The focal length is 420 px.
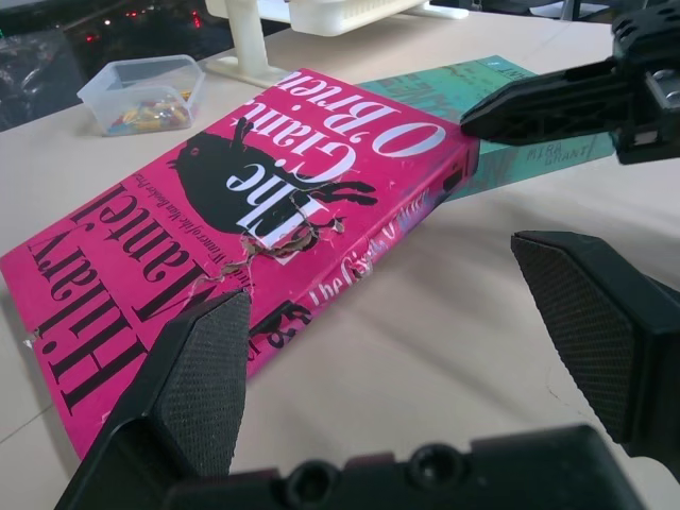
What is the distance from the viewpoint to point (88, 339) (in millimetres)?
189

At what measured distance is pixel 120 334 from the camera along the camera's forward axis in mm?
187

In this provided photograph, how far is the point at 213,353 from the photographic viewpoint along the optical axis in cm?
8.1

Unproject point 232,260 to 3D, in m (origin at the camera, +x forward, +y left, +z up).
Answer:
(0.201, 0.052, -0.002)

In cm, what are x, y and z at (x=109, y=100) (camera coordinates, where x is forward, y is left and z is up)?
(42.7, 23.8, 16.2)

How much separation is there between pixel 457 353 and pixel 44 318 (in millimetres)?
205

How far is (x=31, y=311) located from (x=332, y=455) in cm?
16.6

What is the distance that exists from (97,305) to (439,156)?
0.188 metres

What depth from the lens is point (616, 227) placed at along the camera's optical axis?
0.290 metres

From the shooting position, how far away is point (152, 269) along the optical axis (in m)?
0.208

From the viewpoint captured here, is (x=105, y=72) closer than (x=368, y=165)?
No

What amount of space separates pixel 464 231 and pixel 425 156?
0.073 metres

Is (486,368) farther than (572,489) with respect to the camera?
Yes

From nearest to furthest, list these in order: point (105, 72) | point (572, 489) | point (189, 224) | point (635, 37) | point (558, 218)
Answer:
point (572, 489)
point (635, 37)
point (189, 224)
point (558, 218)
point (105, 72)

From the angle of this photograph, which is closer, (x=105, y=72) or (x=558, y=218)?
(x=558, y=218)

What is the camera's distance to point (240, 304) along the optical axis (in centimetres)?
10.1

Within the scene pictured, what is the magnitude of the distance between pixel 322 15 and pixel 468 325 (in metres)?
0.397

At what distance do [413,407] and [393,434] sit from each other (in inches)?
0.63

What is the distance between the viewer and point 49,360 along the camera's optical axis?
0.612 ft

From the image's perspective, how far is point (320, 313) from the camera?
0.213 m

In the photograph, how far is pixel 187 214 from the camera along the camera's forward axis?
9.00 inches

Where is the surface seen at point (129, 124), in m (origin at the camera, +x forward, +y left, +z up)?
(0.447, 0.227, 0.142)

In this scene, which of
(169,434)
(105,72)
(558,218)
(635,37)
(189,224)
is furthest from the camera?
(105,72)
